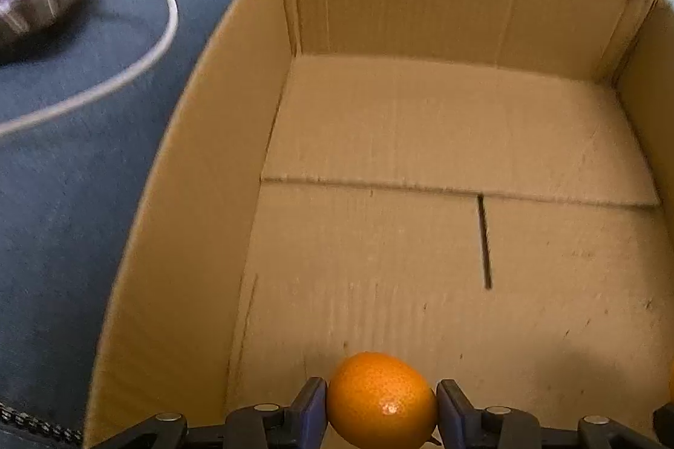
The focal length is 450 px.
> Would someone who claims the cardboard box near 486,170 lies right of the image centre be mistaken?
A) yes
B) no
B)
> If the cardboard box near 486,170 were slid straight up to the top edge of the photo, would it still be in the left half?
A) no
B) yes
A)
